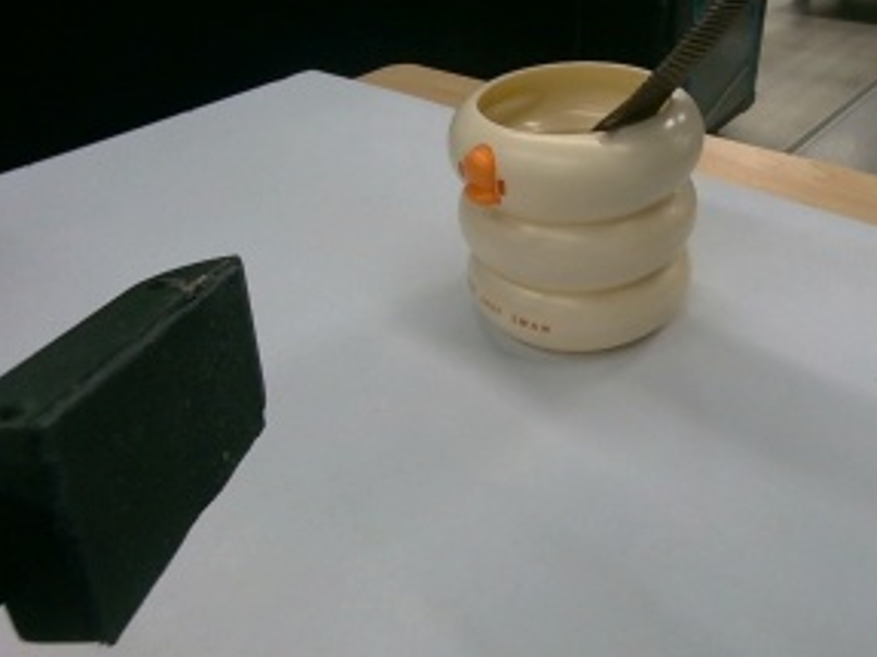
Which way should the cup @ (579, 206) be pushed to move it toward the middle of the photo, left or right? left
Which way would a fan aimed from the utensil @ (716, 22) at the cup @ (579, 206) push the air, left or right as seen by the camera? left
